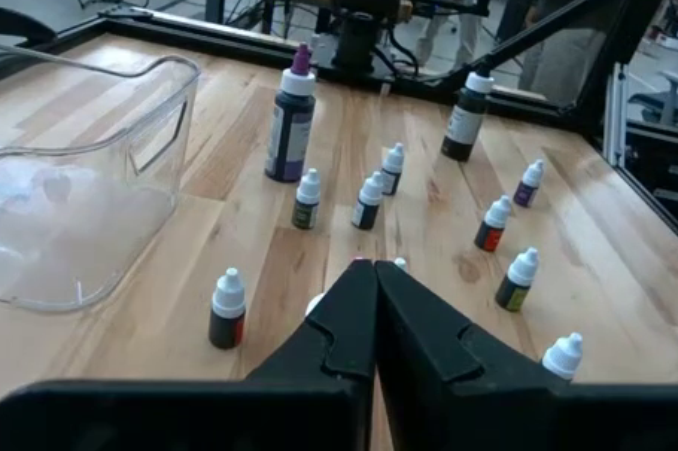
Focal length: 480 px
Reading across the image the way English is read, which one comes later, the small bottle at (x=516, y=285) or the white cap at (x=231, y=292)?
The small bottle.
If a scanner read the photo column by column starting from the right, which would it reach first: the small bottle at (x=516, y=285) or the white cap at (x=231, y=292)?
The small bottle.
